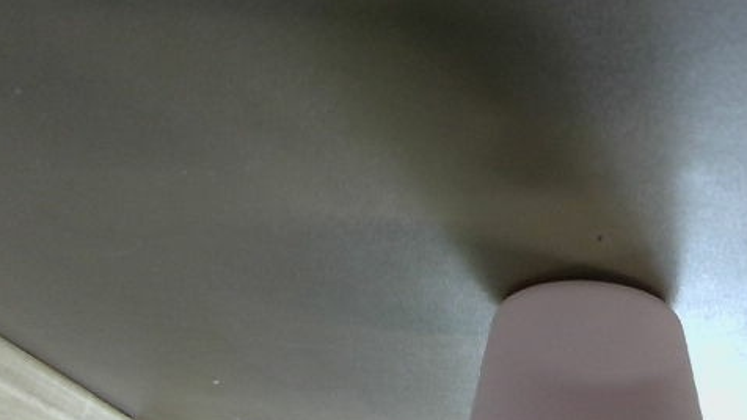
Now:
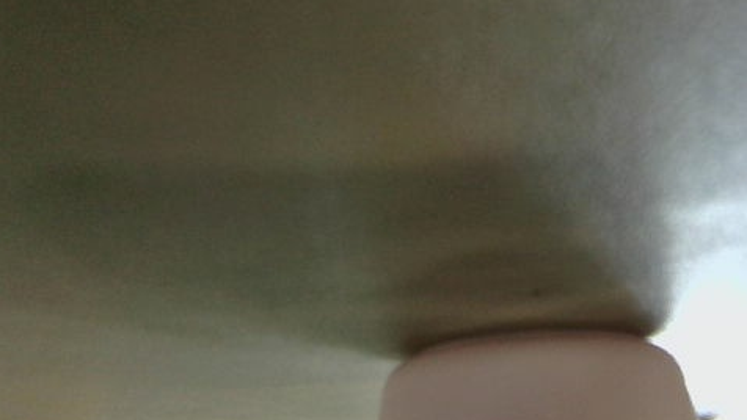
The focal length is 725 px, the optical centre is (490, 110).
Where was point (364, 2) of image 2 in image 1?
[569, 57]
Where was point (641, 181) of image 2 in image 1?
[652, 150]
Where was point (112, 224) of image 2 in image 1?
[435, 145]
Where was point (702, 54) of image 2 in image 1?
[669, 87]
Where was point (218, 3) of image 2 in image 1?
[530, 53]
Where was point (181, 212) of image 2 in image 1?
[466, 141]
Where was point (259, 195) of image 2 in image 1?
[500, 135]
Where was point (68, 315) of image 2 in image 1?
[363, 215]
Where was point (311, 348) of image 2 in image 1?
[461, 280]
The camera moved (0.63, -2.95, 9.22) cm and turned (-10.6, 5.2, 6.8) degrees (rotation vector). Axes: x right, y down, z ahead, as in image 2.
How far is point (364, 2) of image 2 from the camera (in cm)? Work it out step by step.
Same point in image 1: (569, 57)
Lens distortion: small
Without the rotation = (569, 57) rotated by (10.6, -5.2, -6.8) degrees = (489, -86)
Parallax in x = 489 - 364 = 125 px
Pixels from centre = 489 - 490 = -1 px
Depth = (focal length * move right - pixels from centre * move ahead) / parallax = (725 * 0.63 - (-1) * 9.22) / 125 = (456.75 - (-9.22)) / 125 = 465.97 / 125 = 3.7 cm
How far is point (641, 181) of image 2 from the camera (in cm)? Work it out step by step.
Same point in image 1: (652, 150)
Lens distortion: small
Without the rotation = (652, 150) rotated by (10.6, -5.2, -6.8) degrees = (581, 0)
Parallax in y = 0 - 181 = -181 px
Pixels from centre = 0 - 110 = -110 px
Depth = (focal length * move down - pixels from centre * move ahead) / parallax = (725 * (-2.95) - (-110) * 9.22) / (-181) = (-2138.75 - (-1014.2)) / (-181) = -1124.55 / (-181) = 6.2 cm
